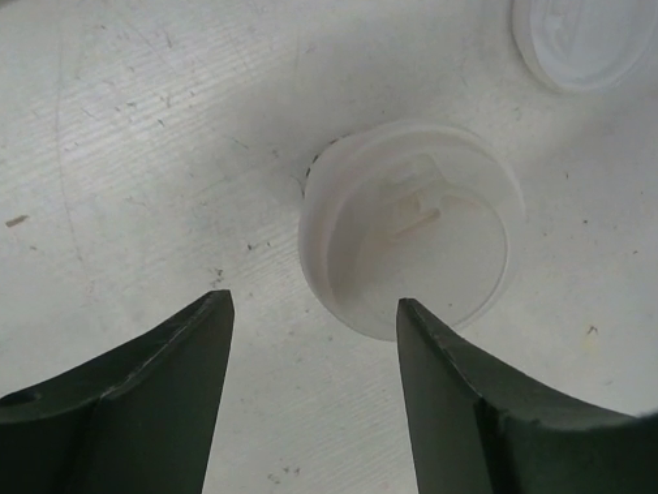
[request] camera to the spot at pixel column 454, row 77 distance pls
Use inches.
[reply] 11.7 in
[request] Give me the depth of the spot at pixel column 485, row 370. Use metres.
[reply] 0.090 m
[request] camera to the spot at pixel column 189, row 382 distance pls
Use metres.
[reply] 0.110 m
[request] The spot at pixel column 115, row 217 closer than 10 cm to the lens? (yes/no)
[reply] No
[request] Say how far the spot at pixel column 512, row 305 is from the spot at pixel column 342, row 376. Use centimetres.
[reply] 12.5 cm
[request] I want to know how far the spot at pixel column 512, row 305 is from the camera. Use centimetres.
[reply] 34.6 cm
